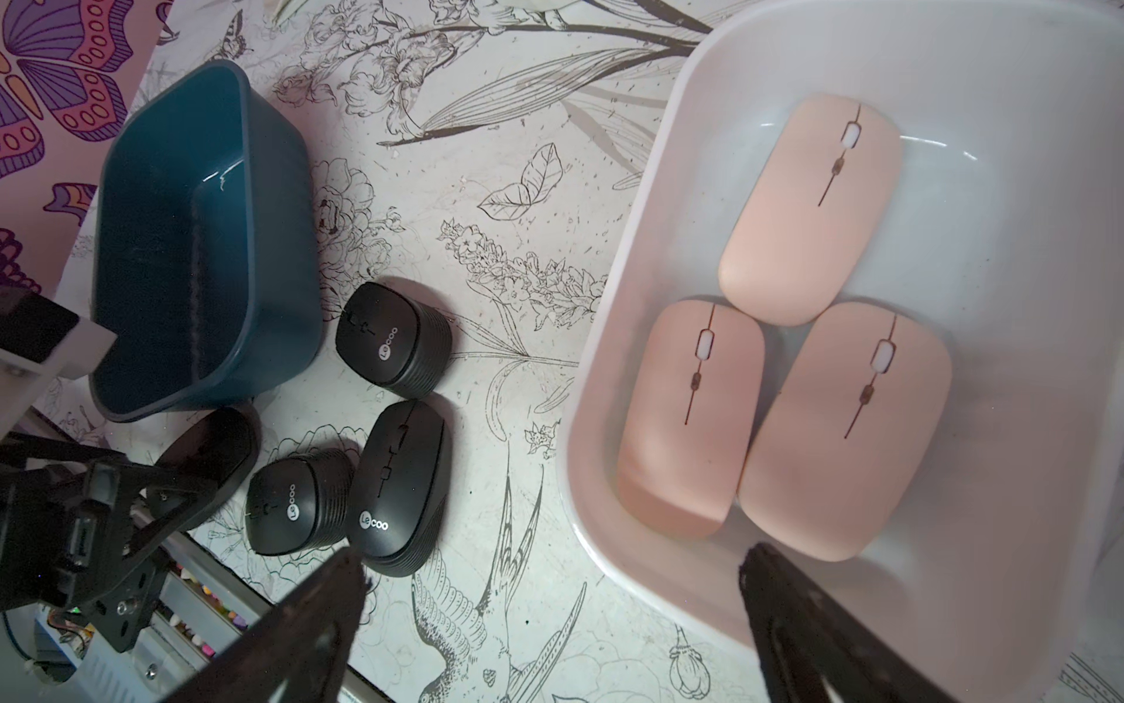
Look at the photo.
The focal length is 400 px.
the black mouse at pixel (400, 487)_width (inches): 2
